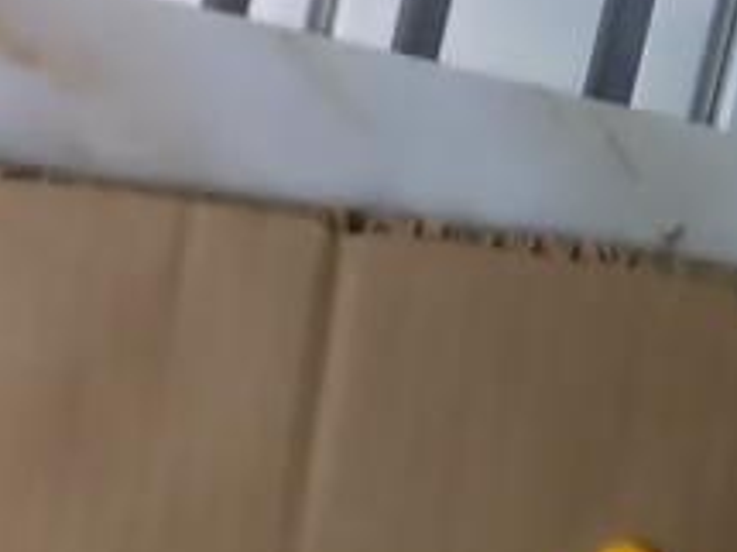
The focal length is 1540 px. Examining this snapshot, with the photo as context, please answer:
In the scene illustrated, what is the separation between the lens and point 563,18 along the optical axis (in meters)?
0.30

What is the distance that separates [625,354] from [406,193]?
0.06 meters

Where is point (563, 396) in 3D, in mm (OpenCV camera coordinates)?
(37, 23, 296)

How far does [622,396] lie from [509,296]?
2.9 centimetres

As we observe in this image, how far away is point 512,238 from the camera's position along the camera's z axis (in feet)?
0.99

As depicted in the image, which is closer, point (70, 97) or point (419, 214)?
point (419, 214)

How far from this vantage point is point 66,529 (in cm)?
32.6

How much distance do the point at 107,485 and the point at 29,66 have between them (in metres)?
0.09

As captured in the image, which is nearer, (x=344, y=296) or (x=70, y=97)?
(x=344, y=296)

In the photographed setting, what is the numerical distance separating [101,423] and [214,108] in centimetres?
6.6

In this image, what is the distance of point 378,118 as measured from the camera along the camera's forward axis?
0.31m

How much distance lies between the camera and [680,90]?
29.6cm

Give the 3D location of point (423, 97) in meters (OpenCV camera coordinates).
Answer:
(0.011, -0.035, 0.309)

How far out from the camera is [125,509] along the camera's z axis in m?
0.32

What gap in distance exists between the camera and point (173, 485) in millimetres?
319

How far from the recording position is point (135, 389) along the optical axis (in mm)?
321

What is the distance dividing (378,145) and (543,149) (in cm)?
3.3

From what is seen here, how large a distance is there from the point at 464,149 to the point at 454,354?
41mm

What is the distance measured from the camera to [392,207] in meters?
0.31

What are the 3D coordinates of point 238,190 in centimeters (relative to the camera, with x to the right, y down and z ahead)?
(-2.5, -1.7, 32.0)
